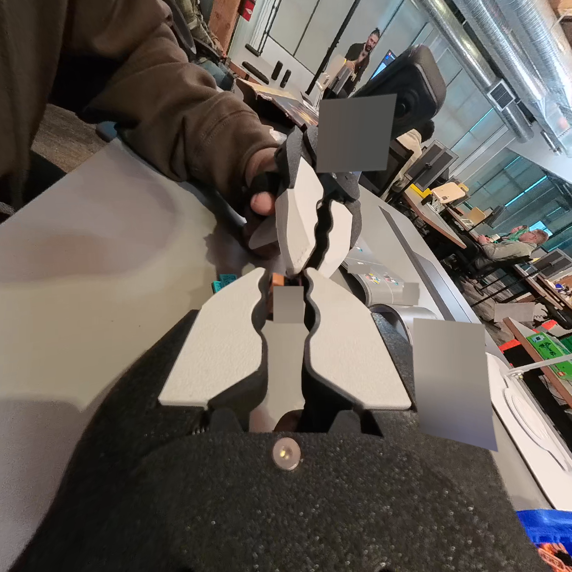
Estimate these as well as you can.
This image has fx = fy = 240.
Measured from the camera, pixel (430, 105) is 0.162 m away.
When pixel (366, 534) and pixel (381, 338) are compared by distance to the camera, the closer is pixel (366, 534).
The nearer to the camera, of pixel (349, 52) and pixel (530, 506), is pixel (530, 506).
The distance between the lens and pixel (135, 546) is 0.038 m.
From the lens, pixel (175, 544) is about 0.039 m away.
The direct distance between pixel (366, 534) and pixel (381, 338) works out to 0.053 m.
